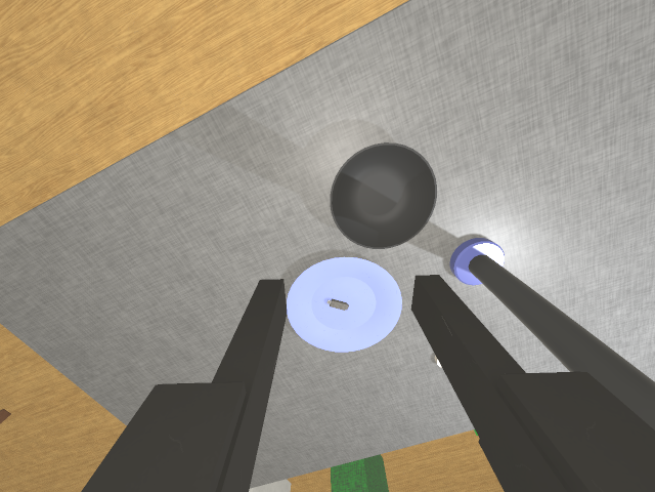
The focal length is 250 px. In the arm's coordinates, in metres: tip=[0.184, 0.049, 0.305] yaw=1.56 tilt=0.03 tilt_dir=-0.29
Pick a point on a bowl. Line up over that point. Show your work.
Bowl: pixel (383, 196)
Where the gripper would land: (332, 184)
Offset right in the picture ≈ 0.084 m
Offset up in the picture ≈ -0.026 m
Picture right, in the arm's axes = (cos(yaw), sin(yaw)) = (cos(1.56), sin(1.56)) = (0.011, 1.000)
Picture up, in the arm's axes = (-sin(yaw), cos(yaw)) = (-1.000, 0.011)
Move = offset right × picture right + offset up × picture up = 0.084 × (0.011, 1.000) + (-0.026) × (-1.000, 0.011) = (0.027, 0.084) m
Goal = tip + move = (0.184, 0.049) + (0.027, 0.084) = (0.211, 0.133) m
Distance to move = √(0.027² + 0.084²) = 0.088 m
Lined up before the move (within 0.02 m)? 0.088 ≥ 0.02, so no
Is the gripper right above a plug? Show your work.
Plug: pixel (338, 304)
Where the gripper would land: (332, 184)
Offset right in the picture ≈ 0.009 m
Offset up in the picture ≈ -0.238 m
Picture right, in the arm's axes = (cos(yaw), sin(yaw)) = (cos(1.56), sin(1.56)) = (0.011, 1.000)
Picture up, in the arm's axes = (-sin(yaw), cos(yaw)) = (-1.000, 0.011)
Move = offset right × picture right + offset up × picture up = 0.009 × (0.011, 1.000) + (-0.238) × (-1.000, 0.011) = (0.238, 0.006) m
Goal = tip + move = (0.184, 0.049) + (0.238, 0.006) = (0.422, 0.055) m
Distance to move = √(0.238² + 0.006²) = 0.238 m
Lined up (within 0.02 m)? 0.238 ≥ 0.02, so no
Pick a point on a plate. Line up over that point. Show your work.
Plate: pixel (352, 288)
Where the gripper would land: (332, 184)
Offset right in the picture ≈ 0.037 m
Offset up in the picture ≈ -0.206 m
Picture right, in the arm's axes = (cos(yaw), sin(yaw)) = (cos(1.56), sin(1.56)) = (0.011, 1.000)
Picture up, in the arm's axes = (-sin(yaw), cos(yaw)) = (-1.000, 0.011)
Move = offset right × picture right + offset up × picture up = 0.037 × (0.011, 1.000) + (-0.206) × (-1.000, 0.011) = (0.206, 0.035) m
Goal = tip + move = (0.184, 0.049) + (0.206, 0.035) = (0.390, 0.084) m
Distance to move = √(0.206² + 0.035²) = 0.209 m
Lined up before the move (within 0.02 m)? 0.209 ≥ 0.02, so no
